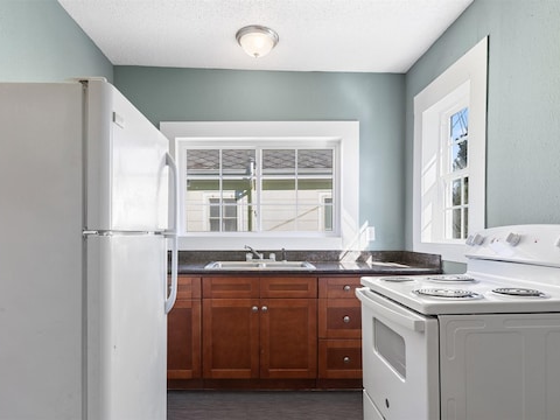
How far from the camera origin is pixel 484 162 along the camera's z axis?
206cm

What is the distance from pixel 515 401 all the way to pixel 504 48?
164 cm

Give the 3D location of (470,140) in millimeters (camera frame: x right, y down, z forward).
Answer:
(1107, -406, 2207)

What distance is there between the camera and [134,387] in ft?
3.78

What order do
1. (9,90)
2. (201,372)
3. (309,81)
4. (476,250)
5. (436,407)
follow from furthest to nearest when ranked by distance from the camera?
1. (309,81)
2. (201,372)
3. (476,250)
4. (436,407)
5. (9,90)

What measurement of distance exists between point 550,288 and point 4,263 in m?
1.80

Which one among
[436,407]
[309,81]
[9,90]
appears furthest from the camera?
[309,81]

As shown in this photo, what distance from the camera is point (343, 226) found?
3048 mm

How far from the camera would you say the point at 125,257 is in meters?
1.08

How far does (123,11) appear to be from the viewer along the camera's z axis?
2.10 m

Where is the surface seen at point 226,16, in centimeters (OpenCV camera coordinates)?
(-33, -119, 221)

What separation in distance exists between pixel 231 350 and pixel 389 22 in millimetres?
2396

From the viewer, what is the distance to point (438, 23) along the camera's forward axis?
239 cm

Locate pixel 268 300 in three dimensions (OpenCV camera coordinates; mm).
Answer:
(-83, 626, 2494)

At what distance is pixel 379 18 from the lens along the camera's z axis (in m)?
2.30

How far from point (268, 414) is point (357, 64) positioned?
262 centimetres

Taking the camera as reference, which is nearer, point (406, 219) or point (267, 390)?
point (267, 390)

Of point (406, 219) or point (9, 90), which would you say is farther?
point (406, 219)

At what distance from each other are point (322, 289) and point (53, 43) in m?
2.27

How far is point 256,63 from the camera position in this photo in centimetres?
287

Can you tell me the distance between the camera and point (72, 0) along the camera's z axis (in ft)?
6.53

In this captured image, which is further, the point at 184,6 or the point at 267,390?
the point at 267,390

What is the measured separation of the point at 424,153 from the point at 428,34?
817mm
